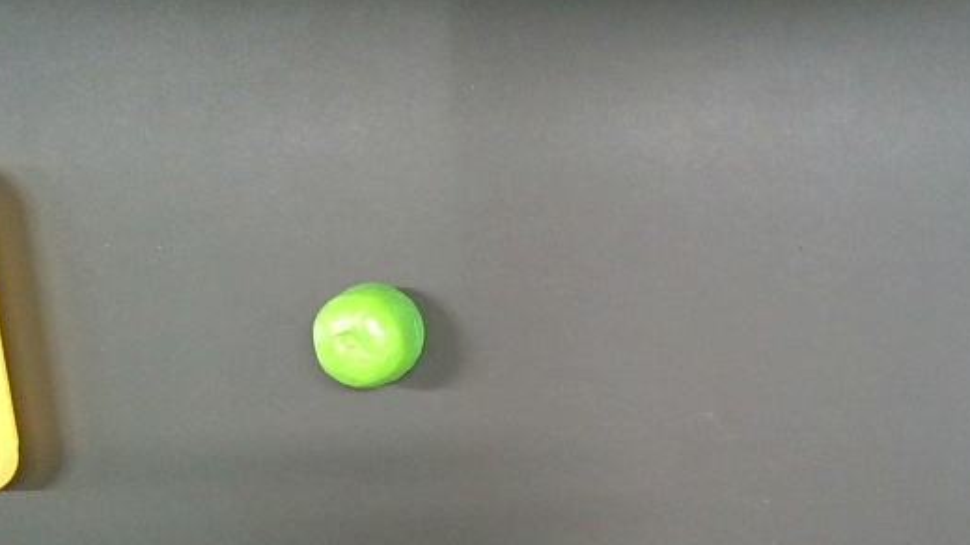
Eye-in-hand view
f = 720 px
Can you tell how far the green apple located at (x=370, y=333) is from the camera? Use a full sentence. Relative to the camera, the green apple located at (x=370, y=333) sits at a depth of 50.5 cm.
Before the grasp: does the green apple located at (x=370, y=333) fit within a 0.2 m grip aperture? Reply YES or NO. YES
